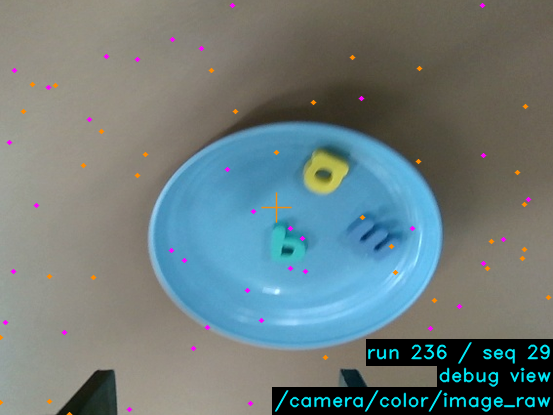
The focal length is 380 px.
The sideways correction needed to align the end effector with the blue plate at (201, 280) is 0.03 m to the left.
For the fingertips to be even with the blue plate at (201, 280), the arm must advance 0.13 m.
